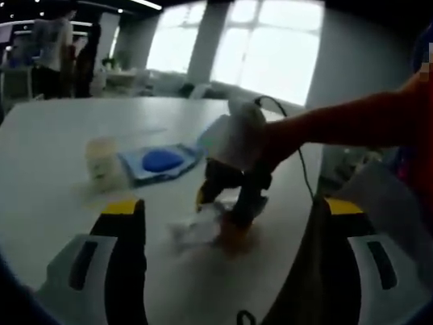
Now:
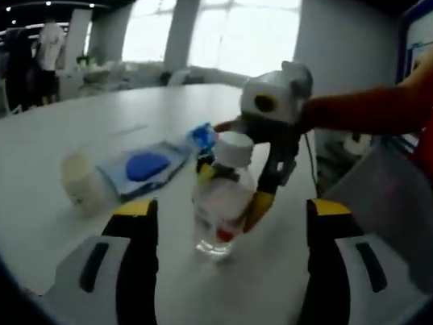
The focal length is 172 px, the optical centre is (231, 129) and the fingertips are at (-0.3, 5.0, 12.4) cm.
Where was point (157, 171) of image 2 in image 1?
[171, 166]
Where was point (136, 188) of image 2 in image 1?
[150, 176]
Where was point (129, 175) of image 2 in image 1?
[145, 166]
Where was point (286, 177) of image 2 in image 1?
[269, 182]
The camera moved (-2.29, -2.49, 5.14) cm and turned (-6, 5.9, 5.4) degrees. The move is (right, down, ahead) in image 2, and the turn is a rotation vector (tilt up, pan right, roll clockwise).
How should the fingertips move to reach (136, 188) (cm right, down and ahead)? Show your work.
Match in image 1: (150, 176)
Lens distortion: too large to triangulate
Depth ≈ 26.2 cm
Right of the camera ≈ -17.0 cm
Down from the camera ≈ 10.6 cm
From the fingertips = (right, down, depth) − fingertips = (-17.0, 10.6, 26.2) − (-0.3, 5.0, 12.4) = (-16.7, 5.6, 13.8) cm
Between the fingers? no
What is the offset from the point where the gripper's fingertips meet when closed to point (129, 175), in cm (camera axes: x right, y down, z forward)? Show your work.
Match in image 1: (145, 166)
Lens distortion: too large to triangulate
Depth ≈ 28.4 cm
Right of the camera ≈ -19.9 cm
Down from the camera ≈ 9.0 cm
From the fingertips = (right, down, depth) − fingertips = (-19.9, 9.0, 28.4) − (-0.3, 5.0, 12.4) = (-19.6, 4.0, 16.0) cm
Between the fingers? no
